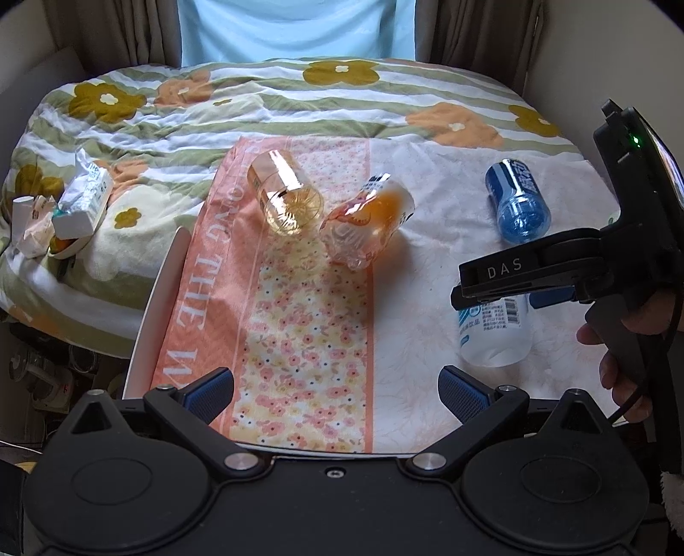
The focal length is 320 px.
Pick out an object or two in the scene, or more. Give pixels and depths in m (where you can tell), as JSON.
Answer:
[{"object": "floral cloth", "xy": [299, 342], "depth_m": 0.268}, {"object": "clear amber cup", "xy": [284, 193]}, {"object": "orange-labelled cup", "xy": [368, 223], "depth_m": 0.262}, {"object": "white board", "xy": [158, 300], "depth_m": 0.252}, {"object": "flowered quilt", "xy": [171, 107], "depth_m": 0.851}, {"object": "blue cup", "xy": [517, 201], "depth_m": 0.288}]

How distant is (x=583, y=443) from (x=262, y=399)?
225 millimetres

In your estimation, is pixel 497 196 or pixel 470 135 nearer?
pixel 497 196

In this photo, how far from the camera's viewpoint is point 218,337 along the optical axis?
0.26 metres

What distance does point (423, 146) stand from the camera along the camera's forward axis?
1.359 ft

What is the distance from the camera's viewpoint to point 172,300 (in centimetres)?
27.3

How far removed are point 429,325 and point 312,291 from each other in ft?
0.36

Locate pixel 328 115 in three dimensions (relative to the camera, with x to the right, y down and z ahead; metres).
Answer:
(-0.022, -0.500, 0.780)

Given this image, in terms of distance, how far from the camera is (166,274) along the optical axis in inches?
10.38

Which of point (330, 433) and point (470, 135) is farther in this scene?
point (470, 135)

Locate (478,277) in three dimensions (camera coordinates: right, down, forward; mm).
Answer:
(80, -11, 167)

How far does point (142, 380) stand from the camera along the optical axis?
8.78 inches

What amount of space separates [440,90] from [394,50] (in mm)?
621

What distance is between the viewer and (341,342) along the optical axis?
0.27 meters

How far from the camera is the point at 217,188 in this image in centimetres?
35.1

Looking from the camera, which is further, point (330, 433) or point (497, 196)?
point (497, 196)

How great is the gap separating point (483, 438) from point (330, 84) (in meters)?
1.08

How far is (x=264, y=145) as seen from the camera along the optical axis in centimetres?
40.2
